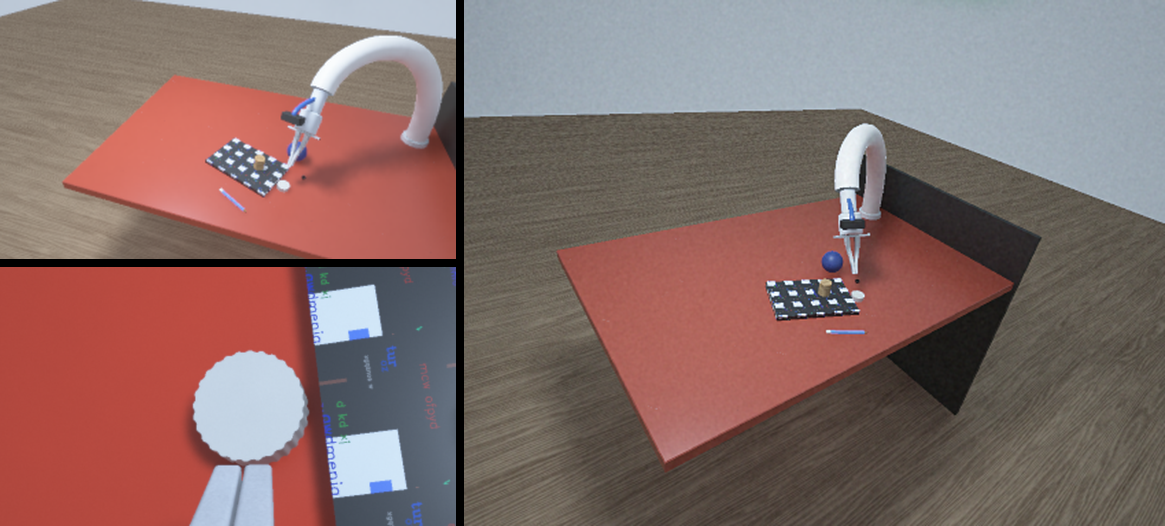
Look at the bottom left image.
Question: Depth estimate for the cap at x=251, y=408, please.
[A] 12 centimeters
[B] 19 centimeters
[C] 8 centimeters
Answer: B

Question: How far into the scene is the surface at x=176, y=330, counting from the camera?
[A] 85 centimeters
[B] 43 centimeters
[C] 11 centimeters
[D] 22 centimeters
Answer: D

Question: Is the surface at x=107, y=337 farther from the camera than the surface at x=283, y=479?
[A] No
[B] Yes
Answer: B

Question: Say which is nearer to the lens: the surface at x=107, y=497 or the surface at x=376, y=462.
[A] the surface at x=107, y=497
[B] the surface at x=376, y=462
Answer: B

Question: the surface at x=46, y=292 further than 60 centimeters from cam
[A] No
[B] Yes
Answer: A

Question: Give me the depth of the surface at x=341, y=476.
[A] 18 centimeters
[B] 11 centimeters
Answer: A

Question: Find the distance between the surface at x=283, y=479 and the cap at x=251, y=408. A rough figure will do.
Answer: 3 centimeters

